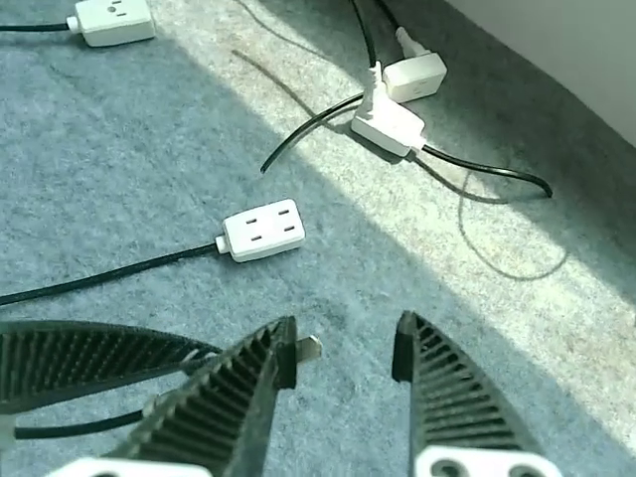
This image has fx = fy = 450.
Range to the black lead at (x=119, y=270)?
Roughly 282 mm.
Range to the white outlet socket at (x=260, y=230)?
Roughly 289 mm.
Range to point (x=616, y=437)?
Roughly 309 mm.
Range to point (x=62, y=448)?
Roughly 250 mm.
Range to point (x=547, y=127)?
Roughly 382 mm.
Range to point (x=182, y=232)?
Roughly 299 mm.
